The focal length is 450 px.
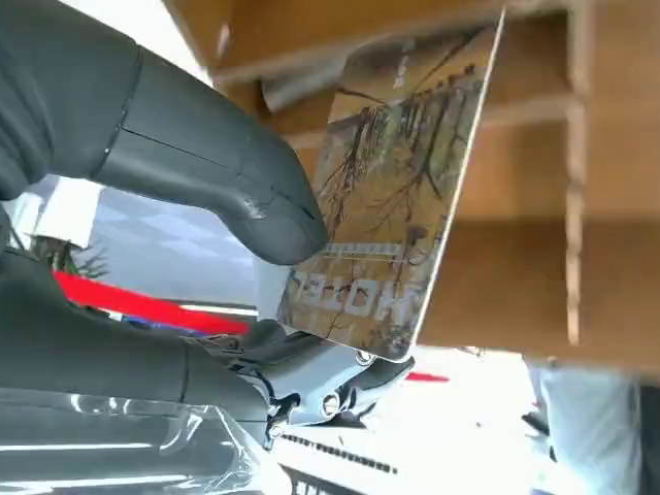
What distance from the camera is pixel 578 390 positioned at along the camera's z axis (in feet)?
2.036

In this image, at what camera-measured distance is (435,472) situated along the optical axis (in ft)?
13.928

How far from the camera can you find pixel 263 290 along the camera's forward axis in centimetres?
122.7

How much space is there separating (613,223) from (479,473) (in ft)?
15.431

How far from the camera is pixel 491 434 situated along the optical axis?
13.953 feet

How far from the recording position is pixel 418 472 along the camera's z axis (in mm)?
4263

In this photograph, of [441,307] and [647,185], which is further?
[441,307]

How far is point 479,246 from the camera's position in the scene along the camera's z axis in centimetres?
24.0

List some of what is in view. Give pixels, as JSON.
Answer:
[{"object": "card", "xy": [390, 207]}]

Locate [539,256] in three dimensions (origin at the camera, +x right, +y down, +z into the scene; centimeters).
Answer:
(10.3, 0.4, 22.1)

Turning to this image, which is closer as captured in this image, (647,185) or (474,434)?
(647,185)

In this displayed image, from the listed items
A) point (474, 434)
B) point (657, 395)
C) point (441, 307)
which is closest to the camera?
point (441, 307)

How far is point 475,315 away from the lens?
0.229 metres

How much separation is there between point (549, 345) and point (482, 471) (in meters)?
4.686

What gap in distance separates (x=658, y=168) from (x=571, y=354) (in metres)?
0.084

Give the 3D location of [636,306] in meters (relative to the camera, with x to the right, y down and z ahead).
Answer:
(0.131, 0.025, 0.192)

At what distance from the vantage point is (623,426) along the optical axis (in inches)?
23.60

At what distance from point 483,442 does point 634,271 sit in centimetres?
464.8
